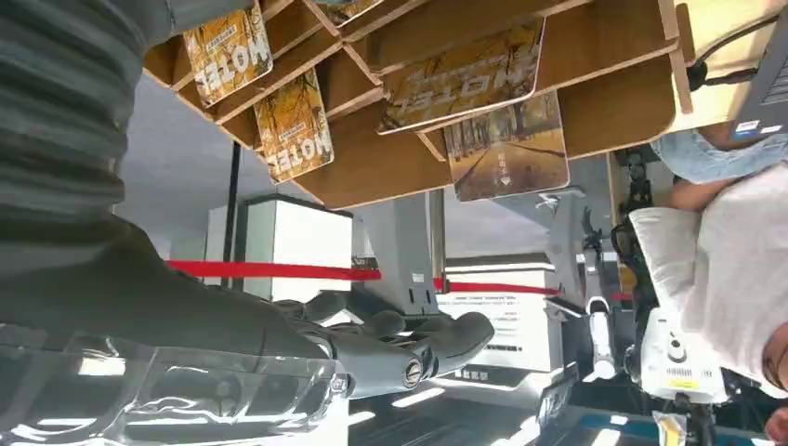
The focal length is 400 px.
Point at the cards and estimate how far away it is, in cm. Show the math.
Location: (478, 75)
Endpoints: (387, 106), (539, 57)
Apparent span = √((539 − 387)² + (106 − 57)²) = 160 px
Real span ≈ 5.3 cm
Depth = focal length × real span / apparent span = 400 × 5.3 / 160 = 13.2 cm
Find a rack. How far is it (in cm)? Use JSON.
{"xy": [372, 167], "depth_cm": 23.8}
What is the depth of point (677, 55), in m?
0.130
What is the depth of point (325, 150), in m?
0.196
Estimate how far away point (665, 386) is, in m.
1.599
